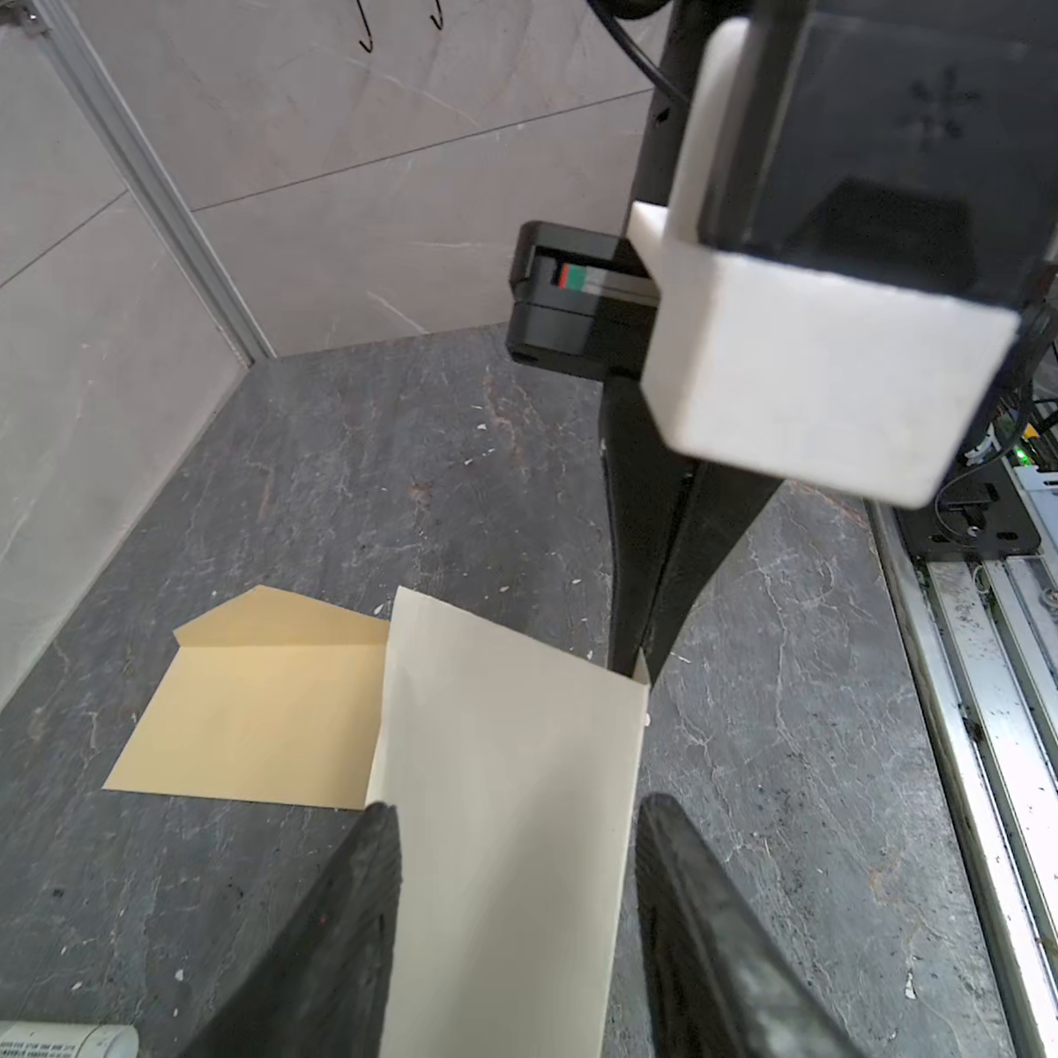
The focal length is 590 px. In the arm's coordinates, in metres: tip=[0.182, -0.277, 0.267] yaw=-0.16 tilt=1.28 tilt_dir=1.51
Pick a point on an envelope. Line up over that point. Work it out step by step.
Envelope: pixel (262, 718)
Spot straight below the gripper: (684, 1043)
Offset right in the picture ≈ -0.269 m
Offset up in the picture ≈ 0.180 m
Picture right, in the arm's axes = (cos(yaw), sin(yaw)) = (cos(-0.16), sin(-0.16)) = (0.987, -0.159)
Picture up, in the arm's axes = (-sin(yaw), cos(yaw)) = (0.159, 0.987)
Move = offset right * picture right + offset up * picture up = -0.269 * (0.987, -0.159) + 0.180 * (0.159, 0.987) = (-0.237, 0.220) m
Goal = tip + move = (0.182, -0.277) + (-0.237, 0.220) = (-0.055, -0.057) m
Length of the move = sqrt((-0.237)^2 + 0.220^2) = 0.323 m
Lined up to begin with (within 0.02 m)? 0.323 >= 0.02, so no
